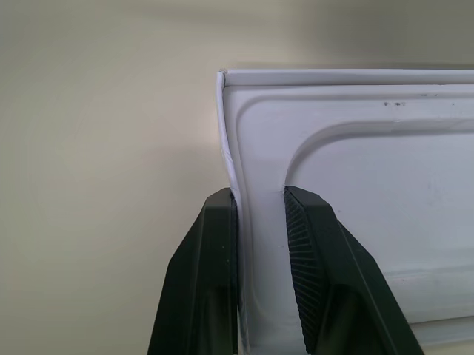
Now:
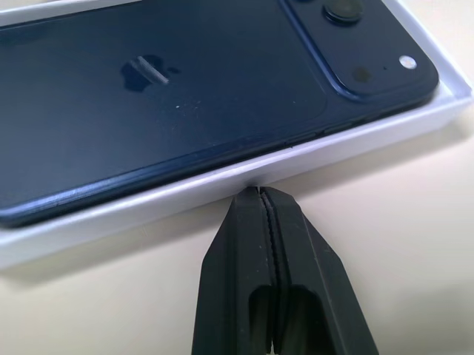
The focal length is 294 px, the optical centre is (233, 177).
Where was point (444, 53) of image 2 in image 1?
out of view
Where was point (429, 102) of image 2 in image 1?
out of view
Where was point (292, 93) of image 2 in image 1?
out of view
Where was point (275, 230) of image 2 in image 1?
on the gripper
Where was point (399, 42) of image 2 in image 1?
out of view
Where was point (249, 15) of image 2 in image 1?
out of view
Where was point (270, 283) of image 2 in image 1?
on the gripper
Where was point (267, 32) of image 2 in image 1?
out of view
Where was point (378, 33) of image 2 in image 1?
out of view
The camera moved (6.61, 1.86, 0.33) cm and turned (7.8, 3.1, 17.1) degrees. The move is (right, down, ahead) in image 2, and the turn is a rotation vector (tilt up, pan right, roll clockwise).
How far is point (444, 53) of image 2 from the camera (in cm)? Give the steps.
In image 1: out of view, so can't triangulate
Depth by eye ≈ 11.4 cm
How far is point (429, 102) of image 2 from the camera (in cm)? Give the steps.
In image 1: out of view, so can't triangulate
Depth by eye ≈ 10.3 cm
